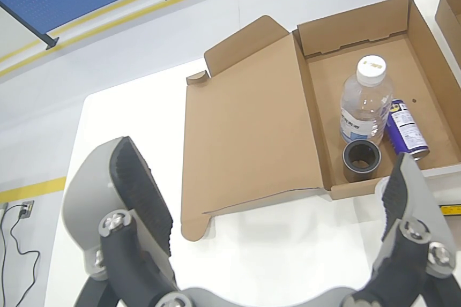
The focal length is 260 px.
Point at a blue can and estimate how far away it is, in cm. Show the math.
Pixel: (407, 127)
Edge pixels: (389, 139), (416, 124)
Apparent size = √((416 − 389)² + (139 − 124)²) = 31 px
Actual size ≈ 4.3 cm
Distance from the camera = focal length × actual size ÷ apparent size = 260 × 4.3 ÷ 31 = 36.1 cm
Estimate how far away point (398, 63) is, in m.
0.47
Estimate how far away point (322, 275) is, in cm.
36.9
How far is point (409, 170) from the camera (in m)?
0.11
